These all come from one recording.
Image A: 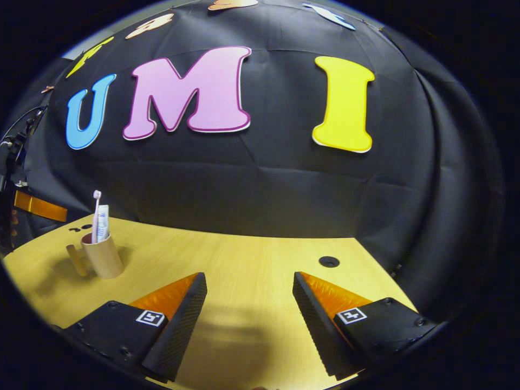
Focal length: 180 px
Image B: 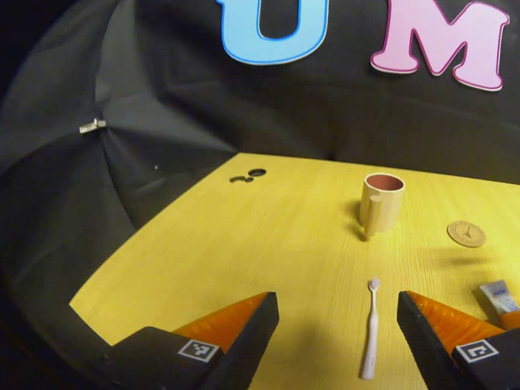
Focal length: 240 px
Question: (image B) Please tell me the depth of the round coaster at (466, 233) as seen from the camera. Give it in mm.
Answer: 333

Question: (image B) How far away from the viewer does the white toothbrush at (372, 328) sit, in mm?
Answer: 228

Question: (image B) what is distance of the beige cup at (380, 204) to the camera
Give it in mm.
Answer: 343

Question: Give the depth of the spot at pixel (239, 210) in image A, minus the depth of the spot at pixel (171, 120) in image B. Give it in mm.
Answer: -213

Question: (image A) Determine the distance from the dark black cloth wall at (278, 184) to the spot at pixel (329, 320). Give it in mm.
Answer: 407

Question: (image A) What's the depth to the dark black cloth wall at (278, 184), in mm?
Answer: 458

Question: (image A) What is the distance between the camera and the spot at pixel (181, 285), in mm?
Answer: 107

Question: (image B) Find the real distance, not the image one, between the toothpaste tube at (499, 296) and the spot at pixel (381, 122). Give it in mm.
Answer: 536

